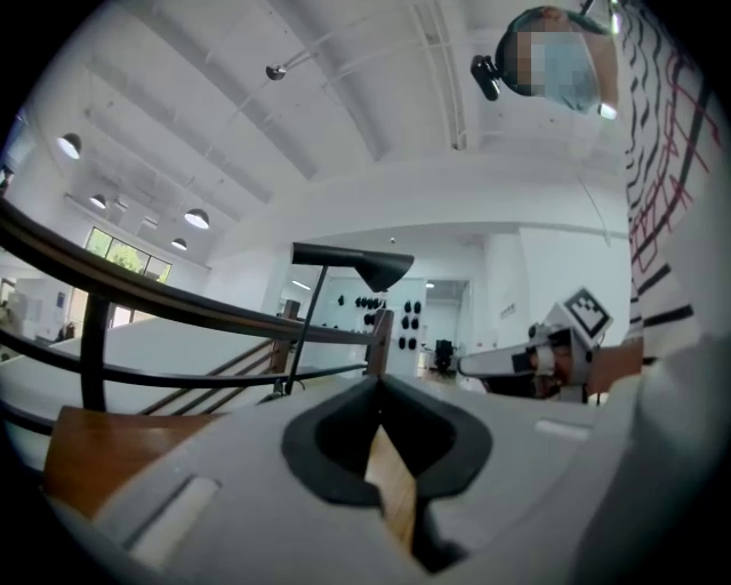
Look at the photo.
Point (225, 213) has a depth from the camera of 3.7 m.
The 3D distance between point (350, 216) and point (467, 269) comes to 2.6 m.
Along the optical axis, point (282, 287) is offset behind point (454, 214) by 1.7 m.
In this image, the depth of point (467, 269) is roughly 3.4 m.
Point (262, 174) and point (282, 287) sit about 2.5 m from each other.
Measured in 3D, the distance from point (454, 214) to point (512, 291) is 1.1 m.
